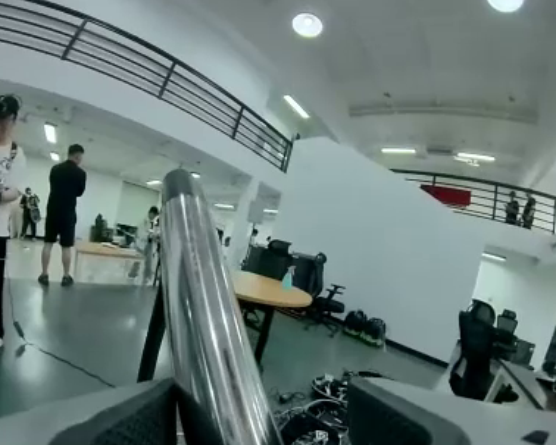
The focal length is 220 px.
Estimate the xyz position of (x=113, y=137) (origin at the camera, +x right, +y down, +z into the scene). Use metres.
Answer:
(-2.988, -1.735, 3.586)

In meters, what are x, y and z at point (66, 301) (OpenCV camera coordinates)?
(-2.355, 0.760, 1.770)

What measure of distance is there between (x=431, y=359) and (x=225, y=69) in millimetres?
6356

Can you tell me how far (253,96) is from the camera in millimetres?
4790

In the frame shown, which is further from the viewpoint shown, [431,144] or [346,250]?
[431,144]

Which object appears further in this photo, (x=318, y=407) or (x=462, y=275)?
(x=462, y=275)

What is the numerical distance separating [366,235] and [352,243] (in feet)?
0.948

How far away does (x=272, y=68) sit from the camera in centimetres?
486.8

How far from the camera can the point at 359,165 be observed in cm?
424.5

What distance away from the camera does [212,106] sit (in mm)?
3878

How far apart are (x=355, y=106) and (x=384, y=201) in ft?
15.285

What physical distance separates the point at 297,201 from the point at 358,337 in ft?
9.595

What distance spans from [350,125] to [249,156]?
4.881 m

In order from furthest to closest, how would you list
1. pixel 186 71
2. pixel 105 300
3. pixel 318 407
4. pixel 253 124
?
pixel 253 124, pixel 186 71, pixel 105 300, pixel 318 407

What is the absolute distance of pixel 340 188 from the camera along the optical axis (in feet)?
14.206

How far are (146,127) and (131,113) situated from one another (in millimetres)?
295

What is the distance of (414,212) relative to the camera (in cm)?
350.0

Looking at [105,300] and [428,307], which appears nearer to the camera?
[105,300]

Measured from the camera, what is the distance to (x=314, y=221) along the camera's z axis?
4454 millimetres

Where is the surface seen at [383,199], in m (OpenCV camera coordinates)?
(1.848, -0.461, 3.831)

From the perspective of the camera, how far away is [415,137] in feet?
22.875

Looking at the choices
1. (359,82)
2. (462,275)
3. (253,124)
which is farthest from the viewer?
(359,82)

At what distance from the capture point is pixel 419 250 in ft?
10.808
